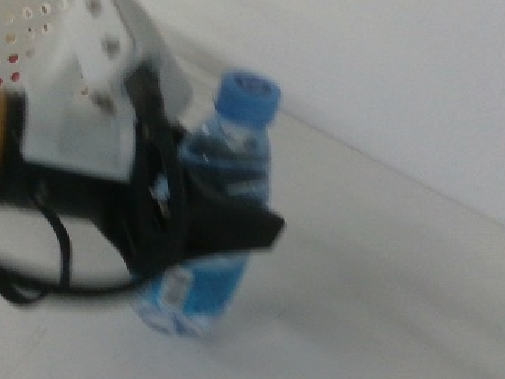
Width across the blue cap at <248, 94>, please. The blue cap at <248, 94> has a width of 3cm.
hey which is further back, the bottle at <183, 300> or the blue cap at <248, 94> Between the bottle at <183, 300> and the blue cap at <248, 94>, the one lying at greater depth is the bottle.
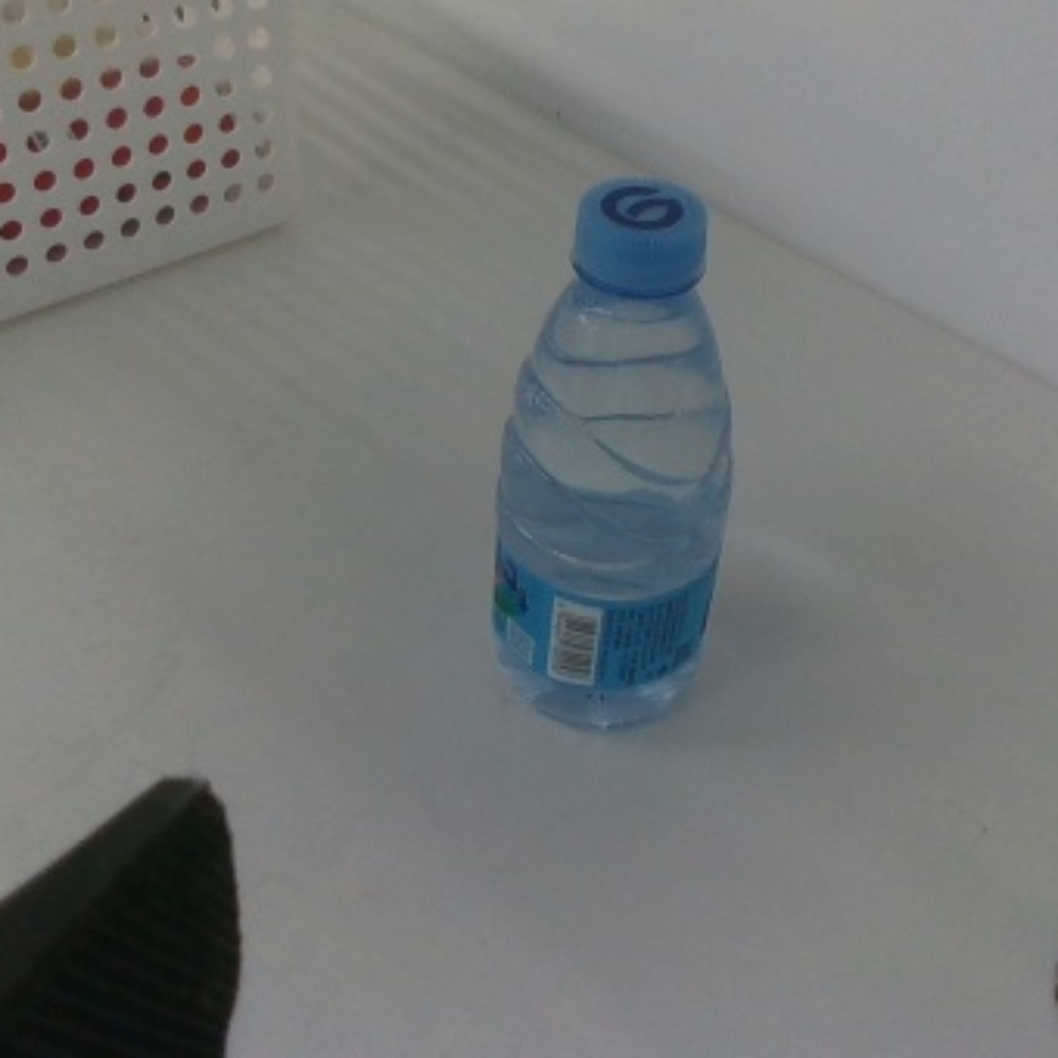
Width across the bottle at <617, 434>, please. The bottle at <617, 434> has a width of 6cm.
